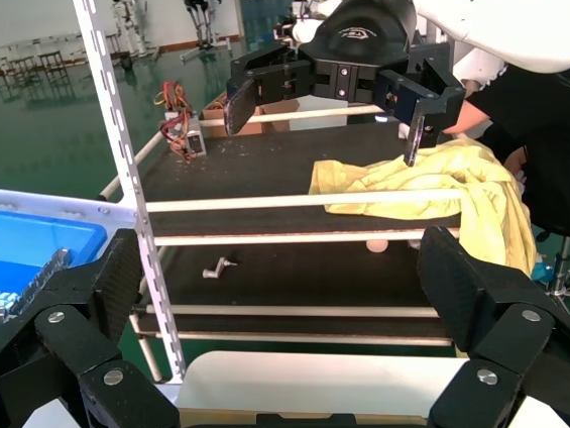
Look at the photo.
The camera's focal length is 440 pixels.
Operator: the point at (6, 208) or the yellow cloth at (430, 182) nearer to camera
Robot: The point at (6, 208).
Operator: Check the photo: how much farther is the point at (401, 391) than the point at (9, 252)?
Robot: Approx. 0.19 metres.
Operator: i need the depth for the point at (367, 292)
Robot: Approx. 1.45 metres.
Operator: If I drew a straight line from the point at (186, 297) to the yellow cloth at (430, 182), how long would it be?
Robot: Approx. 0.87 metres.
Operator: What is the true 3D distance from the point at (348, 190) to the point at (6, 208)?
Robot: Approx. 0.88 metres.
